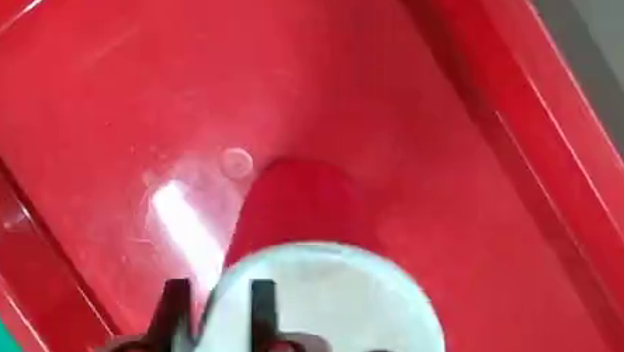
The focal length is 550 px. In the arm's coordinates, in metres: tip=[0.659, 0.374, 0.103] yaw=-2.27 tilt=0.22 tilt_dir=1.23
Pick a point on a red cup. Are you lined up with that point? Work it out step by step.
Red cup: pixel (301, 265)
Where the gripper would land: (223, 303)
Gap right in the image: about 0.023 m
Gap up in the image: about 0.014 m
Image right, in the arm's axes = (cos(yaw), sin(yaw)) = (cos(-2.27), sin(-2.27)) = (-0.644, -0.765)
Image up, in the arm's axes = (-sin(yaw), cos(yaw)) = (0.765, -0.644)
Move = gap right * image right + gap up * image up = 0.023 * (-0.644, -0.765) + 0.014 * (0.765, -0.644) = (-0.004, -0.027) m
Target = tip + move = (0.659, 0.374) + (-0.004, -0.027) = (0.655, 0.347) m
Length of the move = sqrt((-0.004)^2 + (-0.027)^2) = 0.027 m
Lined up (within 0.02 m)? 0.027 >= 0.02, so no
